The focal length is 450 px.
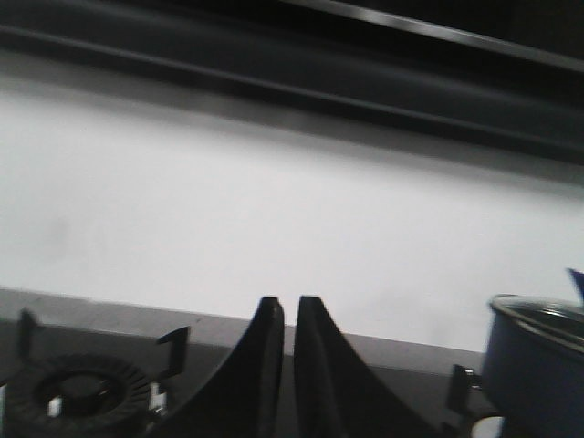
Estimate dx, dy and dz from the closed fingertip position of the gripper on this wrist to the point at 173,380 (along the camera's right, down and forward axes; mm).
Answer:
(-121, 152, 348)

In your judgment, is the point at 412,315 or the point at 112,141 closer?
the point at 112,141

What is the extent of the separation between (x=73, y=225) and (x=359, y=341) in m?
0.420

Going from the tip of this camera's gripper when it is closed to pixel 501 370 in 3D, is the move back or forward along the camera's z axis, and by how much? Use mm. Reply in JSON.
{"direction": "forward", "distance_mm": 253}

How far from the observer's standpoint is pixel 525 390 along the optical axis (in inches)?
13.82

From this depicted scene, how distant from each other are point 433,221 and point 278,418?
1.153ft

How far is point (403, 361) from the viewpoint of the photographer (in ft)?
2.004

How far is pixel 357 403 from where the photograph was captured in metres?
0.069

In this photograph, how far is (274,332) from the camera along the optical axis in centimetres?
9.1

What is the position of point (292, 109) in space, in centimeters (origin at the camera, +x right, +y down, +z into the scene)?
(0.0, -12.2, 59.9)

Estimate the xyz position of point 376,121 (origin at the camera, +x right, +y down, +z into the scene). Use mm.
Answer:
(103, -97, 554)

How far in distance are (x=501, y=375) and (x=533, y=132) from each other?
0.351 meters

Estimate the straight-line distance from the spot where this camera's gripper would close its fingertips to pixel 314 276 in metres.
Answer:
0.533

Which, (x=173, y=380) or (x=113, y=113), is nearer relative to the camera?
(x=173, y=380)

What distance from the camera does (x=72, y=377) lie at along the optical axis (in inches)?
14.93

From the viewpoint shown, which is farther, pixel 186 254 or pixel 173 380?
pixel 186 254

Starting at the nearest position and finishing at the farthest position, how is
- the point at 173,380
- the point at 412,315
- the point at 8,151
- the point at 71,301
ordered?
1. the point at 173,380
2. the point at 8,151
3. the point at 71,301
4. the point at 412,315

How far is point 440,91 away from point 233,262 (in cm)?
35.9

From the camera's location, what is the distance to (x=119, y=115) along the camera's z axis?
0.573m

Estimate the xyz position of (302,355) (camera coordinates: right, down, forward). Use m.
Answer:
(0.002, 0.031, 0.092)

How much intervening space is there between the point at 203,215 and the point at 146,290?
131 mm

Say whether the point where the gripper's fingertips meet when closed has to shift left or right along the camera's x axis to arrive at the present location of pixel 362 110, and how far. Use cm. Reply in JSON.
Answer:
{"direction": "right", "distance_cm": 8.6}

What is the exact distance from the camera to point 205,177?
1.968ft

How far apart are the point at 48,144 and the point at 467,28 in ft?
1.810

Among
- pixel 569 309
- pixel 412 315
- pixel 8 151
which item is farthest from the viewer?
pixel 412 315

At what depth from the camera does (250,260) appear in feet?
2.061

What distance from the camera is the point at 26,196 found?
577mm
